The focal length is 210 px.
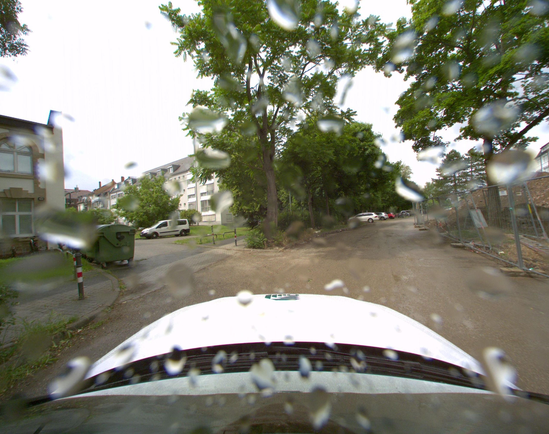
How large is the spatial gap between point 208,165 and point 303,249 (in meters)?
5.90

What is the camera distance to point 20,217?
1261cm

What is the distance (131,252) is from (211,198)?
35.3 meters

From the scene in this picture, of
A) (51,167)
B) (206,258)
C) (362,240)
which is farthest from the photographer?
(51,167)

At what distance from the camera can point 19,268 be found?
269 inches

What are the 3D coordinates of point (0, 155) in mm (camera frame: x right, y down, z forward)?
(-15593, -3450, 12167)

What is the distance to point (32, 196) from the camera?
12828 millimetres

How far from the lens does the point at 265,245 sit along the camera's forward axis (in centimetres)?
956

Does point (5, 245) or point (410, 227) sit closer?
point (5, 245)

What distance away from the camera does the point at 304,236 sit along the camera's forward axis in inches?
478

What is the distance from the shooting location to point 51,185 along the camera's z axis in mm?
13310

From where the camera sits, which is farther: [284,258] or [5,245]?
[5,245]

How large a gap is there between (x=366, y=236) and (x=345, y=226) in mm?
7089

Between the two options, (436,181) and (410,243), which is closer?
(410,243)

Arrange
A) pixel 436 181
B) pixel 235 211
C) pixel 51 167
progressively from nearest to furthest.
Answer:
pixel 51 167, pixel 235 211, pixel 436 181

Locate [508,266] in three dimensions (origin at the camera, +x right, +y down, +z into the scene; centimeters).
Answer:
(575, 120, 500)

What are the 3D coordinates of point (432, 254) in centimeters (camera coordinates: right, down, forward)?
(520, 122, 676)

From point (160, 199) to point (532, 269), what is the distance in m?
33.3

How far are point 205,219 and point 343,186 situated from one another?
30.3 metres

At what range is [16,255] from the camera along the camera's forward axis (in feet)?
36.6

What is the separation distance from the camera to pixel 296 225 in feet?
46.4

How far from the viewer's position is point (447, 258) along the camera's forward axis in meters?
6.17

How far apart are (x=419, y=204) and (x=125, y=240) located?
1861 centimetres
